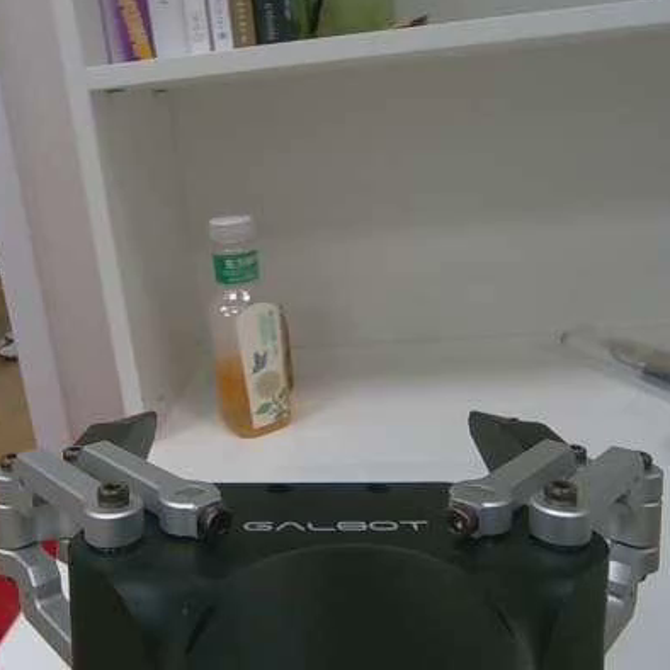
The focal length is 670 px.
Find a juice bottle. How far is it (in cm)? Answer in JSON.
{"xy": [245, 322], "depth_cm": 59.7}
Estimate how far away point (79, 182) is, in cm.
82.8
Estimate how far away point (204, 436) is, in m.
0.641
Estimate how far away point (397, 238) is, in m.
0.789
